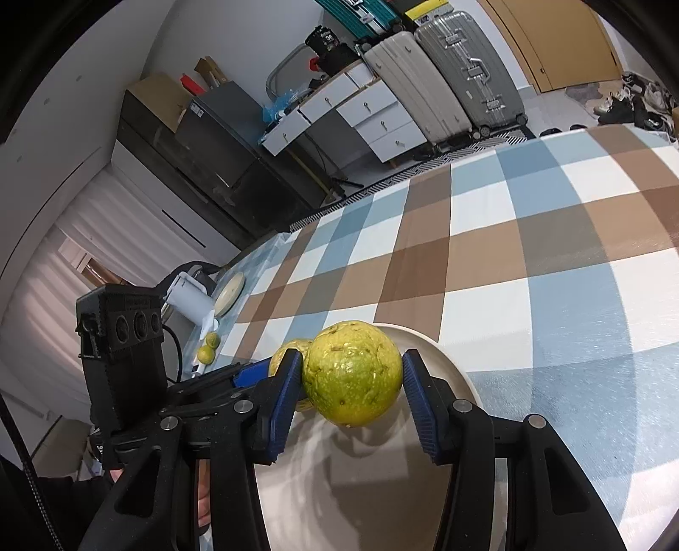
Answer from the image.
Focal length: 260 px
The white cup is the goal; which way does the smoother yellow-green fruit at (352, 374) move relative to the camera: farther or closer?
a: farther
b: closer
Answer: a: farther
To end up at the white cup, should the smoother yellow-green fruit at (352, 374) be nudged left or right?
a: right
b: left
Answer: b: left
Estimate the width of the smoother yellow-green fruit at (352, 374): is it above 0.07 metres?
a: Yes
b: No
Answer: b: No
